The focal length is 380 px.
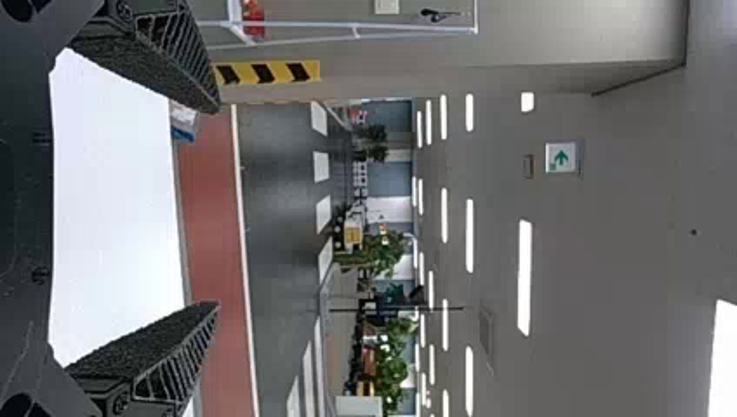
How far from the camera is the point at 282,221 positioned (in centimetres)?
437.4

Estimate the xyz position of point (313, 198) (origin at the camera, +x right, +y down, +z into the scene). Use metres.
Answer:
(-0.931, -0.134, 6.394)

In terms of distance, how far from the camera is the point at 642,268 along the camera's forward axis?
2.277 metres

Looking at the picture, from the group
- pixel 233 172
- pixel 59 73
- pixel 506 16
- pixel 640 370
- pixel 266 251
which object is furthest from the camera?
pixel 266 251

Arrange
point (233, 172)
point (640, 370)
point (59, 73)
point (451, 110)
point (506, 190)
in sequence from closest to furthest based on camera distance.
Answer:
point (59, 73) → point (640, 370) → point (233, 172) → point (506, 190) → point (451, 110)

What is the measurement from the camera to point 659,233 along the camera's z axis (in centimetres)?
212.9

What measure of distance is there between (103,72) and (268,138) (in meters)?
3.615

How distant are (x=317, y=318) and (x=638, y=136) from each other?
5.312 metres

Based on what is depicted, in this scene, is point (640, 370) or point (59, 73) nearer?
point (59, 73)

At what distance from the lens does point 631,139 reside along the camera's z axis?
2328 mm

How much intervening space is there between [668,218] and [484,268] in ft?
12.301

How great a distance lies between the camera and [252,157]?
3.389m

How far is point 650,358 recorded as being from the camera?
2.227m

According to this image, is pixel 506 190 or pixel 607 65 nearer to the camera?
pixel 607 65

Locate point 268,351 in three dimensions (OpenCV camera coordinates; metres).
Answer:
(-0.979, 1.419, 3.666)

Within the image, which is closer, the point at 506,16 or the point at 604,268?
the point at 506,16

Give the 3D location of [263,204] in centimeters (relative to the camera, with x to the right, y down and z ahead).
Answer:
(-102.2, -2.6, 365.5)

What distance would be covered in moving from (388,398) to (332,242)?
4.277 metres

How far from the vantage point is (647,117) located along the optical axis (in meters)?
2.187

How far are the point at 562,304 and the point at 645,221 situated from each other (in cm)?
133.9

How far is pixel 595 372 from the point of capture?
2821mm

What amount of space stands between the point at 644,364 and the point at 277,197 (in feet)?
11.395

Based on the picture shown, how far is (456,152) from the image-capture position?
7519 millimetres
